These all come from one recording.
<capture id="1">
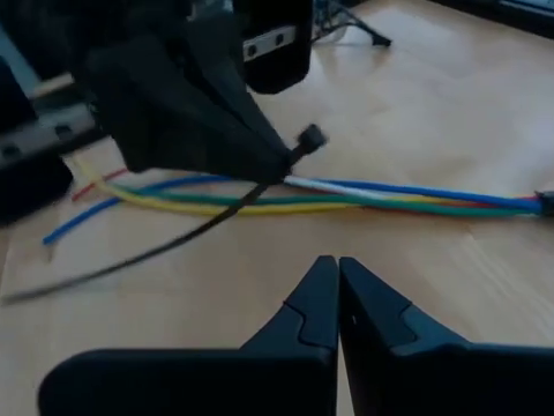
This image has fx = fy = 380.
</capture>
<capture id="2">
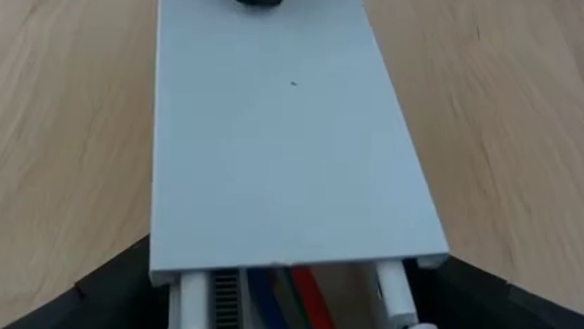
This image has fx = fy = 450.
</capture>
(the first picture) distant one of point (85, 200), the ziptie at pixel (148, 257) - Point (85, 200)
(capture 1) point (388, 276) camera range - 0.213 meters
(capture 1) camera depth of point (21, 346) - 0.249 meters
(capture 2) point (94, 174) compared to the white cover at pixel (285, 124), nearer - The white cover at pixel (285, 124)
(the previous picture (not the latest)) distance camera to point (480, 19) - 0.404 meters
